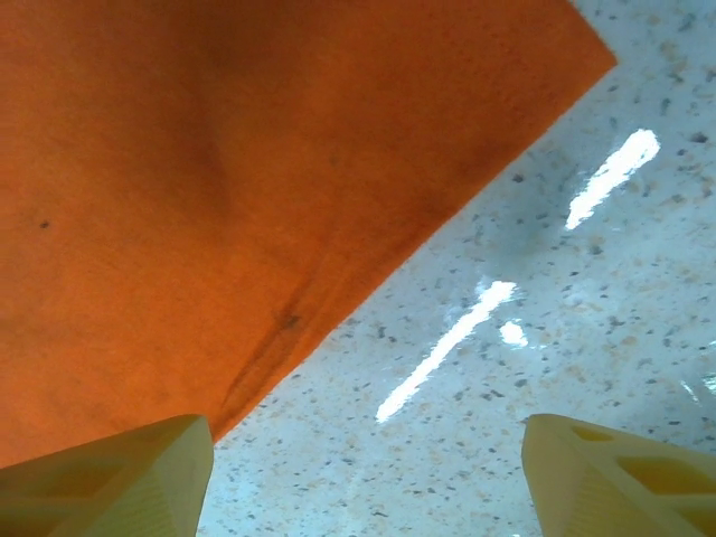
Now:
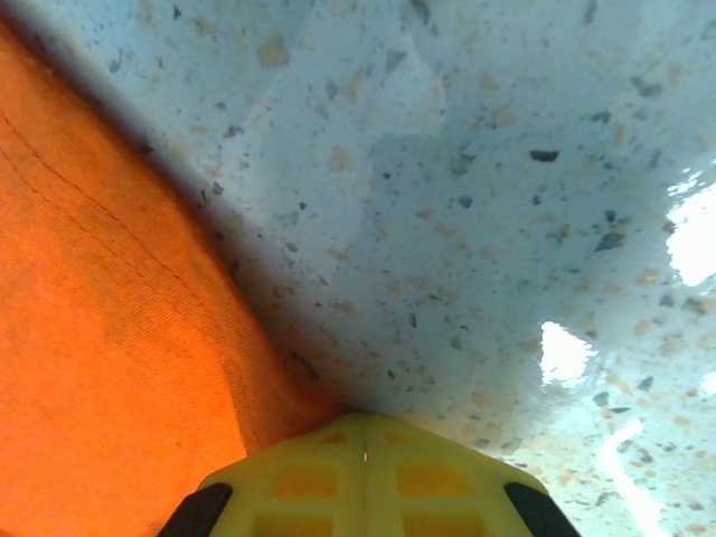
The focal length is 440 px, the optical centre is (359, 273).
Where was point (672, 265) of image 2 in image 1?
out of view
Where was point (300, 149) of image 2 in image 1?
out of view
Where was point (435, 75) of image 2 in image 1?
out of view
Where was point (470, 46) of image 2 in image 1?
out of view
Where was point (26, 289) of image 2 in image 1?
out of view
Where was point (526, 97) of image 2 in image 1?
out of view
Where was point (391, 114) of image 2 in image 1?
out of view
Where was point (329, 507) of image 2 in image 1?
on the gripper
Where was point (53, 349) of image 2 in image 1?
out of view
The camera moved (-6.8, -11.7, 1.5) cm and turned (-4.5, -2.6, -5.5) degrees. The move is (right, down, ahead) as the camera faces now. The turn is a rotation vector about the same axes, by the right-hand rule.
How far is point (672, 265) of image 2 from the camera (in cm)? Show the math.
In image 1: out of view, so can't triangulate
Depth ≈ 6.0 cm
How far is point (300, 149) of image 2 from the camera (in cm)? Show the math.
In image 1: out of view, so can't triangulate
Depth ≈ 6.6 cm
